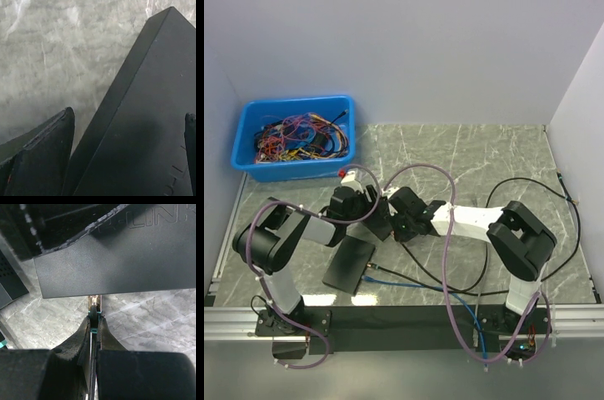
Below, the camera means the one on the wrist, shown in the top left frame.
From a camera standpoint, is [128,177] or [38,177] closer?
[38,177]

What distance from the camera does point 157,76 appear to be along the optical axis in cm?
15.4

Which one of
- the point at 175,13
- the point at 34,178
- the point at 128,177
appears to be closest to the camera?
the point at 34,178

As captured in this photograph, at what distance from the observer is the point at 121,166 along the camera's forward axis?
141 millimetres

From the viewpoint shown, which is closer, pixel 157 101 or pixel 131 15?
pixel 157 101

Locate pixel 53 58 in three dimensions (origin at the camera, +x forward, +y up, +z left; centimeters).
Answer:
(15.9, 2.1, 2.3)

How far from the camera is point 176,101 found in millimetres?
158

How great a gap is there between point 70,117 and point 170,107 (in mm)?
54

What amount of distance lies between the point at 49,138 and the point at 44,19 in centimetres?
7.2

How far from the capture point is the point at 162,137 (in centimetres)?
15.2

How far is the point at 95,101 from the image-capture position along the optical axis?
16.7cm

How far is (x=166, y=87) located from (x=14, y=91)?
78mm

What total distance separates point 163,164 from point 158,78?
4.6cm

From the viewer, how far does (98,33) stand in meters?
0.17

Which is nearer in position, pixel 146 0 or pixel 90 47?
pixel 90 47

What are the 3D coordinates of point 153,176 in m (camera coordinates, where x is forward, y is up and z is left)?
(0.148, -0.040, -0.029)

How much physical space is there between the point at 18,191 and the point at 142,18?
0.447ft

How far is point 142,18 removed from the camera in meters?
0.19

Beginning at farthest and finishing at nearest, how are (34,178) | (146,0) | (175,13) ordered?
(146,0), (175,13), (34,178)

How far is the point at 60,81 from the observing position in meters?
0.16

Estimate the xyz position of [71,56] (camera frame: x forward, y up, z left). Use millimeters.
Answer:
(163, 23, 14)

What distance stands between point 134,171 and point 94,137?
0.03 meters

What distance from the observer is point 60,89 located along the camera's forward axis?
159 mm
